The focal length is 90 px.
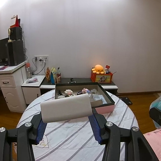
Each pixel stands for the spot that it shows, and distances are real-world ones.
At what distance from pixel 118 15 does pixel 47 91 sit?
174.8cm

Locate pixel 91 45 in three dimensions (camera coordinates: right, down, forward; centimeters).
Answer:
(19.6, -56.8, 141.0)

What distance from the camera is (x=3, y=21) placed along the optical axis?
0.985 metres

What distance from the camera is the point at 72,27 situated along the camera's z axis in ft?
4.149

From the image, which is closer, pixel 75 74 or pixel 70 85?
pixel 70 85

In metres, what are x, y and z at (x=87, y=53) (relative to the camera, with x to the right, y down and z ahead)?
(0.127, -0.445, 1.457)

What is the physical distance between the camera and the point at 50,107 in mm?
82

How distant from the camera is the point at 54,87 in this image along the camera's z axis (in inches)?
48.72

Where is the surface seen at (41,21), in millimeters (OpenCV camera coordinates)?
(-587, -941, 1149)

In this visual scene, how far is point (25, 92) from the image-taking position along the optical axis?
119.6 cm

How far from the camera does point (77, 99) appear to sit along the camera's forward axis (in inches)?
3.44

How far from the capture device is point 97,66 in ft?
4.559

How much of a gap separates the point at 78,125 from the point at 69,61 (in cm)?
124.7

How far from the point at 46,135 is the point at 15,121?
3.777 feet

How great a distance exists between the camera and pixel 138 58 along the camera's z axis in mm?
1582

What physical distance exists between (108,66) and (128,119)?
4.204 ft

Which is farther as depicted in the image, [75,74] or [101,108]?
[75,74]

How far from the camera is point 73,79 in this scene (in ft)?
4.801

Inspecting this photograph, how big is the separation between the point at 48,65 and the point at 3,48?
2.858 ft

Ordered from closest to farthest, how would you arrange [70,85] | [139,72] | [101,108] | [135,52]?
[101,108], [70,85], [135,52], [139,72]

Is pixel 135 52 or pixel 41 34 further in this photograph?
pixel 135 52

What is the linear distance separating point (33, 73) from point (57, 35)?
2.509ft

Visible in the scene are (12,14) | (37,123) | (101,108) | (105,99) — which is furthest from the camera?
(12,14)
